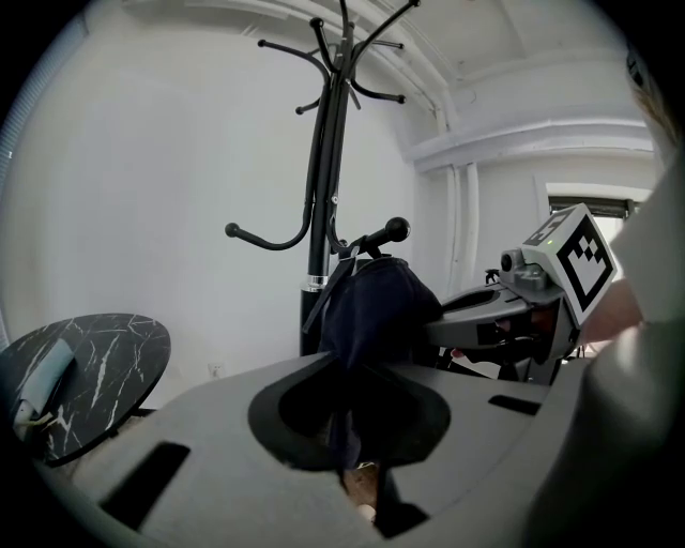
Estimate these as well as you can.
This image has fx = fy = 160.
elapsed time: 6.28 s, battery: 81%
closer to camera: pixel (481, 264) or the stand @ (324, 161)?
The stand @ (324, 161)
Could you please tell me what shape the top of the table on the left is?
The tabletop is rounded.
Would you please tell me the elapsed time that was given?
The elapsed time given is 6.28 s.
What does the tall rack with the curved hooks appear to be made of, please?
Black metal, it seems
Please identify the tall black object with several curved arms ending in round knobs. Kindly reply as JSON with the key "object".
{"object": "coat rack"}
